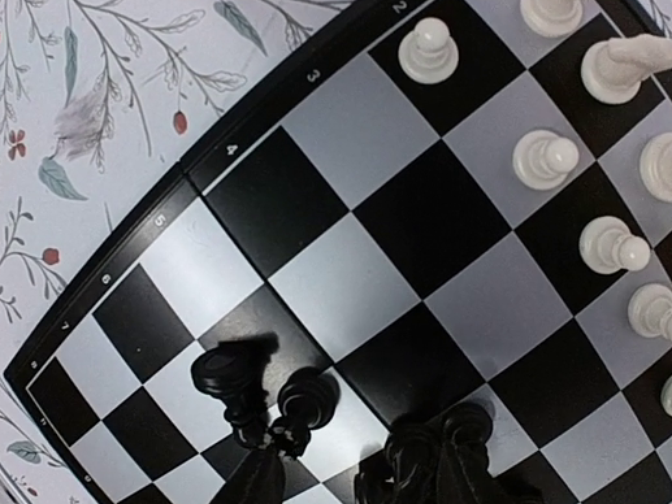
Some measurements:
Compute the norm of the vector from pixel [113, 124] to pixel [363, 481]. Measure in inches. About 6.0 inches
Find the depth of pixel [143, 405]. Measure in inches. About 5.7 inches
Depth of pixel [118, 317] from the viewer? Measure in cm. About 14.1 centimeters
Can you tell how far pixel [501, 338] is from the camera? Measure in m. About 0.118 meters
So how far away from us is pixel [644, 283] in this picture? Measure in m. About 0.107 meters
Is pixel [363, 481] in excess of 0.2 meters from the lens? No
